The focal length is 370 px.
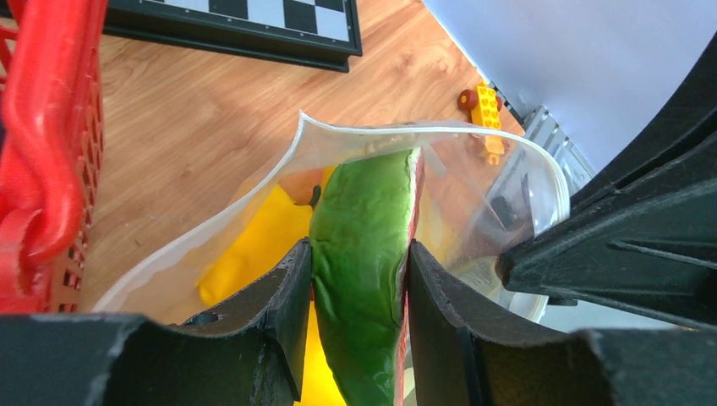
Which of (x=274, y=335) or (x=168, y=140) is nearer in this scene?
(x=274, y=335)

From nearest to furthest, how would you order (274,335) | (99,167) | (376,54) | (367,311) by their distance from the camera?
(274,335) → (367,311) → (99,167) → (376,54)

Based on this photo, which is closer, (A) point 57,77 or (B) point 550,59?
(A) point 57,77

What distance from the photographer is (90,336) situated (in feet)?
0.109

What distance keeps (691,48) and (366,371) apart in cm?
56.6

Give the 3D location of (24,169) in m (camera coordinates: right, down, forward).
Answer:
(-0.084, -0.009, 0.089)

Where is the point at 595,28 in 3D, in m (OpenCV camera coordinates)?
(0.308, -0.238, 0.483)

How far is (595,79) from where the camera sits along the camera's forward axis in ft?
1.746

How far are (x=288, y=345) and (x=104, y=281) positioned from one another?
281 mm

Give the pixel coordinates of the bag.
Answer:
(473, 194)

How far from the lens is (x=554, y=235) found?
0.122 meters

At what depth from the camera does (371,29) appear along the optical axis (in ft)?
1.538

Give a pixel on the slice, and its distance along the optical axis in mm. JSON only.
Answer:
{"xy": [359, 254], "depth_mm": 129}

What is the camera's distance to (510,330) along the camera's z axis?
6.7cm

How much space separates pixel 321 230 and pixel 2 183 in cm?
8.8

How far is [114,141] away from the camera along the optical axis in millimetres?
308

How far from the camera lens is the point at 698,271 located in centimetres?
12.3

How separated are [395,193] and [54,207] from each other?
0.318 feet

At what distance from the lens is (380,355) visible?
12.6 centimetres
